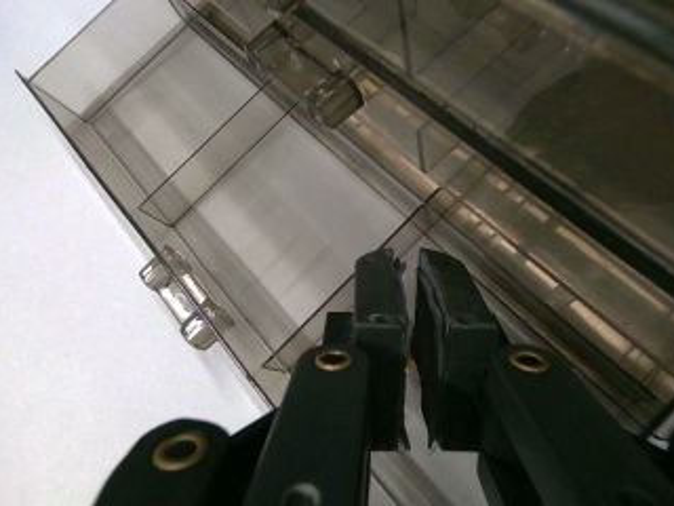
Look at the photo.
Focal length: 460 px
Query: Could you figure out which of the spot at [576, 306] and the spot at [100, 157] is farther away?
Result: spot at [100, 157]
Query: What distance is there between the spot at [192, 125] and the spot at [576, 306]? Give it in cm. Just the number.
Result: 15.3
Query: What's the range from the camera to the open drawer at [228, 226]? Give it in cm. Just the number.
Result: 16.5
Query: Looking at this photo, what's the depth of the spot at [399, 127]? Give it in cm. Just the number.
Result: 10.0
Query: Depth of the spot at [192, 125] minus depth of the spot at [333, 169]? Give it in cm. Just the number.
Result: 2.5
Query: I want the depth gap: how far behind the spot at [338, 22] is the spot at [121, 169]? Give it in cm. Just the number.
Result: 10.2
